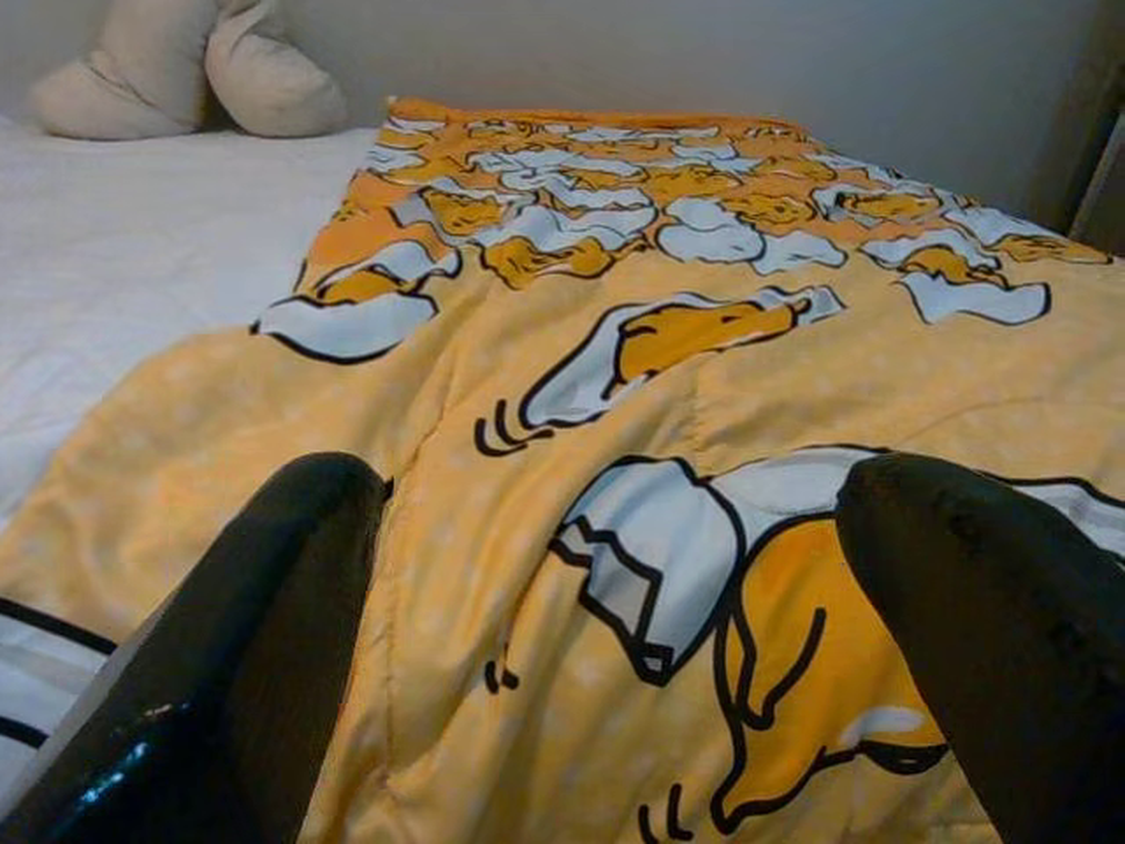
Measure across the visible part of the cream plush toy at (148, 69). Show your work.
Physical size ≈ 39.3 cm
Edge pixels: (56, 71), (314, 66)
Apparent size = √((314 - 56)² + (71 - 66)²) = 258 px
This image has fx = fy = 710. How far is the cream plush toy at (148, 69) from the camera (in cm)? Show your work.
Distance from the camera = focal length × physical size / apparent size = 710 × 39.3 / 258 = 108.2 cm
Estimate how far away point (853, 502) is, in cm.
10.2
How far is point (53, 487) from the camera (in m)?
0.32
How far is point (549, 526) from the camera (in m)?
0.33
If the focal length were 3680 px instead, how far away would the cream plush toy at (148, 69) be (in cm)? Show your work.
Distance from the camera = focal length × physical size / apparent size = 3680 × 39.3 / 258 = 560.6 cm
